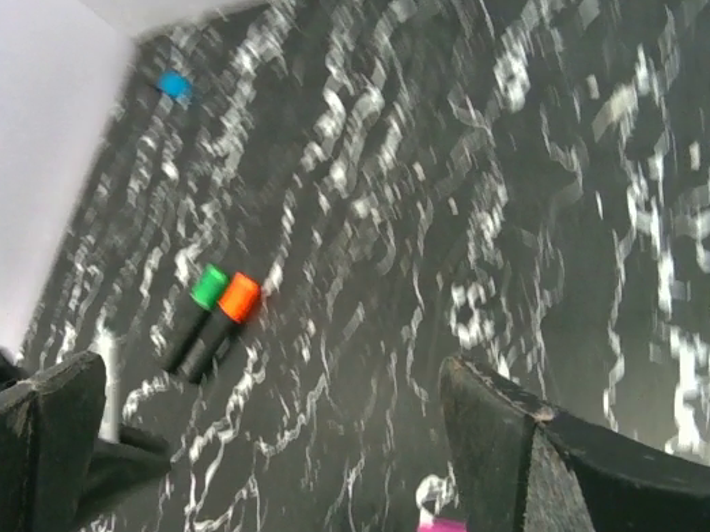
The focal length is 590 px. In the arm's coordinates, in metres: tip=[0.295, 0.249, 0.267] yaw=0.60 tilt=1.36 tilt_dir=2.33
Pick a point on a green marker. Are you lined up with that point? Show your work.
Green marker: pixel (193, 308)
Going straight down, the gripper lands at: (558, 477)
Error right in the picture ≈ -0.289 m
Error up in the picture ≈ 0.177 m
Picture right, in the arm's axes = (cos(yaw), sin(yaw)) = (cos(0.60), sin(0.60)) = (0.825, 0.565)
Picture up, in the arm's axes = (-sin(yaw), cos(yaw)) = (-0.565, 0.825)
Move = error right * picture right + error up * picture up = -0.289 * (0.825, 0.565) + 0.177 * (-0.565, 0.825) = (-0.338, -0.017) m
Target = tip + move = (0.295, 0.249) + (-0.338, -0.017) = (-0.043, 0.232) m
Distance to move = sqrt((-0.338)^2 + (-0.017)^2) = 0.338 m
Lined up (within 0.02 m)? 0.338 >= 0.02, so no
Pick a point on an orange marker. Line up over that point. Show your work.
Orange marker: pixel (242, 291)
Going straight down, the gripper lands at: (558, 477)
Error right in the picture ≈ -0.230 m
Error up in the picture ≈ 0.178 m
Picture right, in the arm's axes = (cos(yaw), sin(yaw)) = (cos(0.60), sin(0.60)) = (0.825, 0.565)
Picture up, in the arm's axes = (-sin(yaw), cos(yaw)) = (-0.565, 0.825)
Move = error right * picture right + error up * picture up = -0.230 * (0.825, 0.565) + 0.178 * (-0.565, 0.825) = (-0.290, 0.017) m
Target = tip + move = (0.295, 0.249) + (-0.290, 0.017) = (0.005, 0.266) m
Distance to move = sqrt((-0.290)^2 + 0.017^2) = 0.290 m
Lined up to begin with (within 0.02 m)? 0.290 >= 0.02, so no
